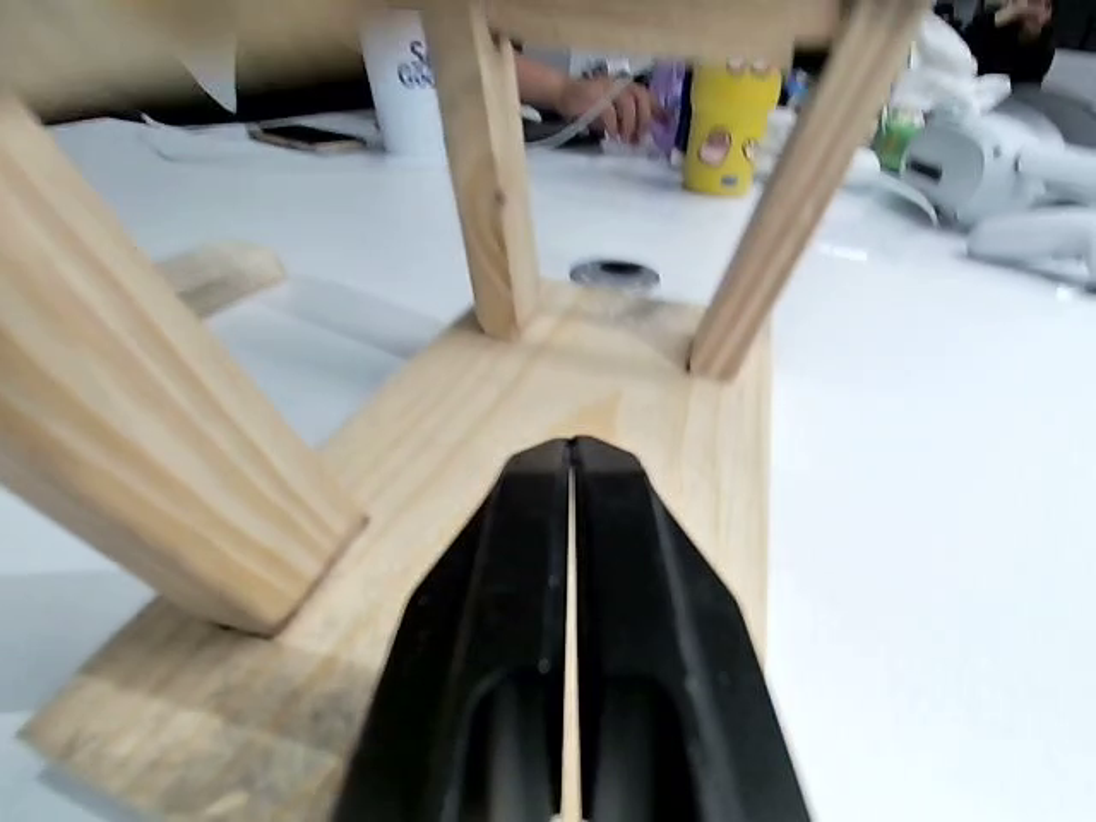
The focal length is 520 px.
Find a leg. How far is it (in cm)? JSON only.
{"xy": [874, 47], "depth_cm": 12.9}
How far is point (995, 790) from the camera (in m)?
0.110
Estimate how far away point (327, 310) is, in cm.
27.3
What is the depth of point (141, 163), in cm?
51.7
